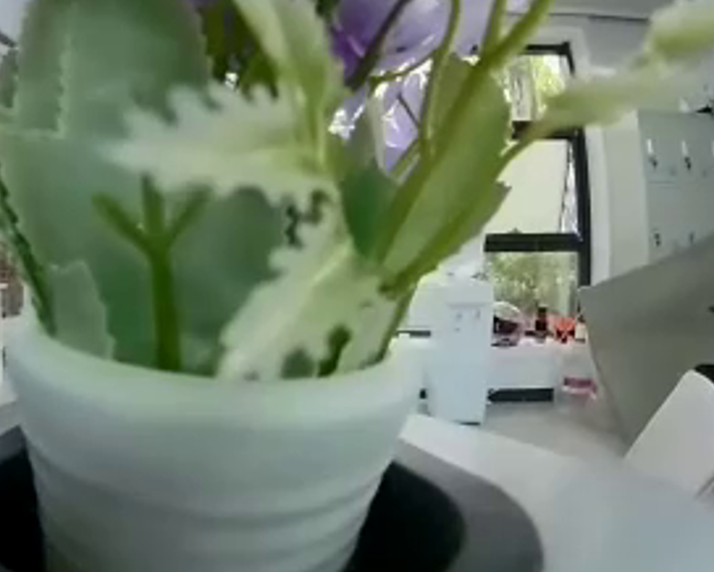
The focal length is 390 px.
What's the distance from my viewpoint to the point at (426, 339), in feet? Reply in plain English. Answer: Somewhere near 9.3ft.
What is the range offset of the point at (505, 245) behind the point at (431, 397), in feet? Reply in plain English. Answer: 1.7ft.
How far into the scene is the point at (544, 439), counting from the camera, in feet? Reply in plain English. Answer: About 7.2ft from the camera.
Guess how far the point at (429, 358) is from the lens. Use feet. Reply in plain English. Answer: Somewhere near 8.2ft.
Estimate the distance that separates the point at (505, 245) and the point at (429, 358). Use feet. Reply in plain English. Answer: It comes to 3.6ft.
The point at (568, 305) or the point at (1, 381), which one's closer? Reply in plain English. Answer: Looks like the point at (1, 381).
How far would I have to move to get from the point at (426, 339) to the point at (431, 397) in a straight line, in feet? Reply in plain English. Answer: That's roughly 1.5ft.
